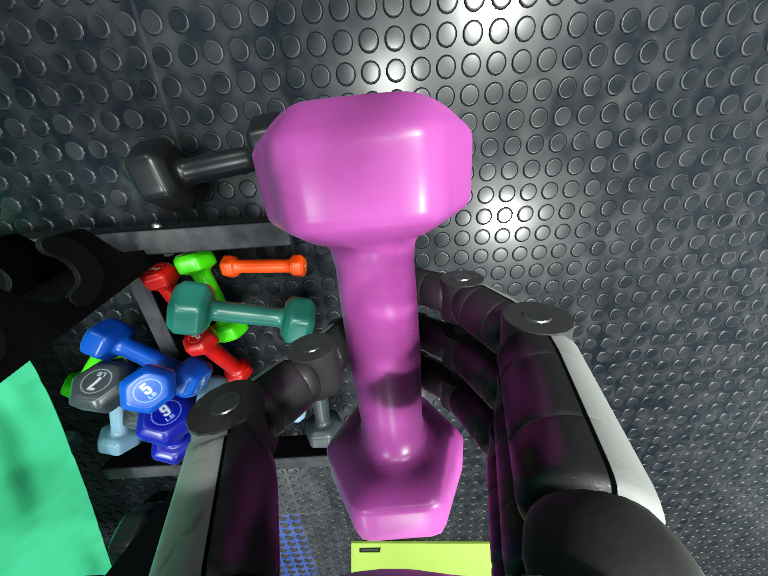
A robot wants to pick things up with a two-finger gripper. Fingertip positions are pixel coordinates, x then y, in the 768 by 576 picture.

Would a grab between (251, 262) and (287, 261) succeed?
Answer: No

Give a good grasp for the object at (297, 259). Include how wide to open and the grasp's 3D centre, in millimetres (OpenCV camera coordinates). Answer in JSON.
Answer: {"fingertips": [[259, 245], [277, 279]], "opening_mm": 67, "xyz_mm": [-204, -44, 491]}

